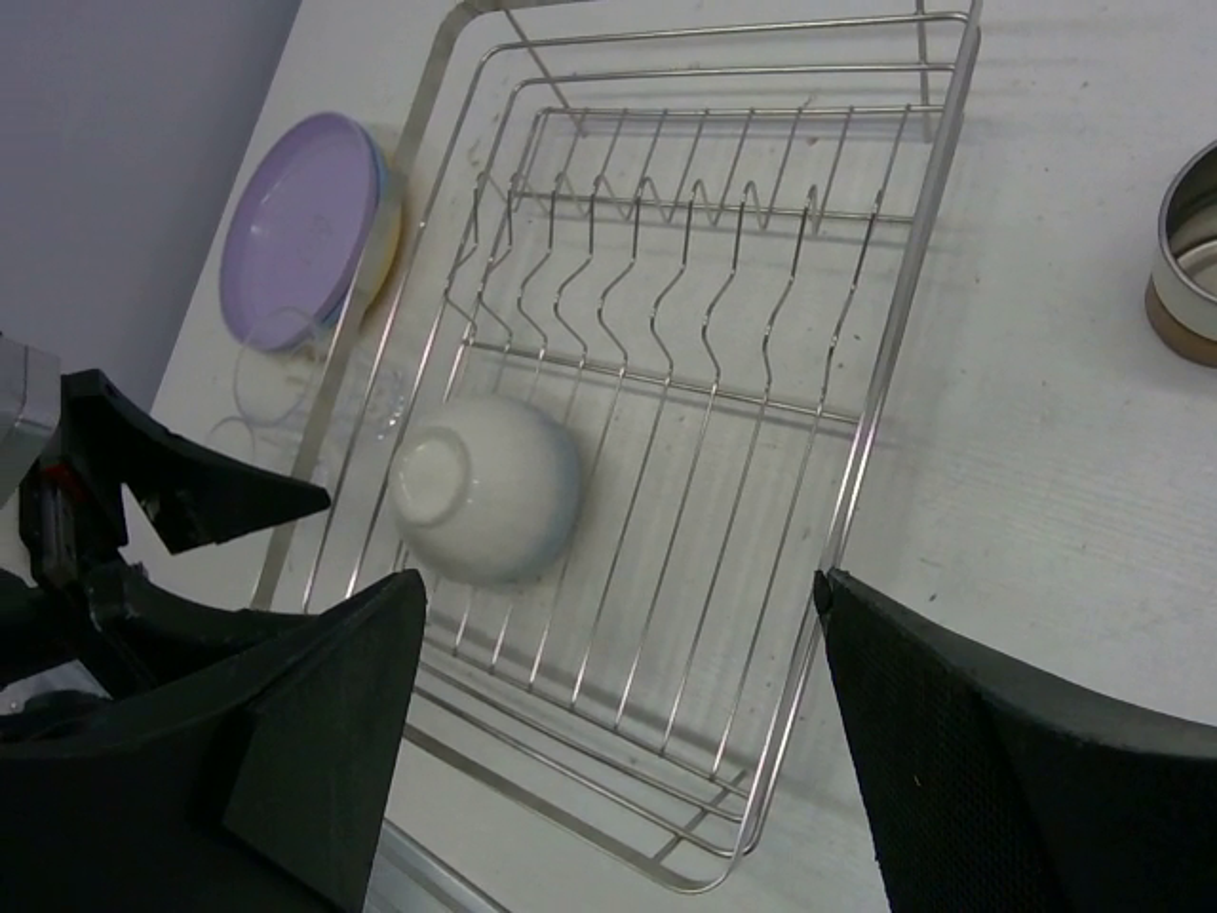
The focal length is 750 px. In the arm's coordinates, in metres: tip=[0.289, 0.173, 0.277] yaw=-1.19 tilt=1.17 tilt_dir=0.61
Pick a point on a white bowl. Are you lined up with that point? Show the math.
White bowl: pixel (483, 476)
Where the gripper would land if lowered vertically: (869, 609)
Gap right in the picture ≈ -0.179 m
Gap up in the picture ≈ 0.070 m
Picture right, in the arm's axes = (cos(yaw), sin(yaw)) = (cos(-1.19), sin(-1.19)) = (0.372, -0.928)
Picture up, in the arm's axes = (-sin(yaw), cos(yaw)) = (0.928, 0.372)
Move = gap right × picture right + gap up × picture up = -0.179 × (0.372, -0.928) + 0.070 × (0.928, 0.372) = (-0.002, 0.192) m
Target = tip + move = (0.289, 0.173) + (-0.002, 0.192) = (0.287, 0.365) m
Length of the move = √((-0.002)² + 0.192²) = 0.192 m
Lined up (within 0.02 m)? 0.192 ≥ 0.02, so no
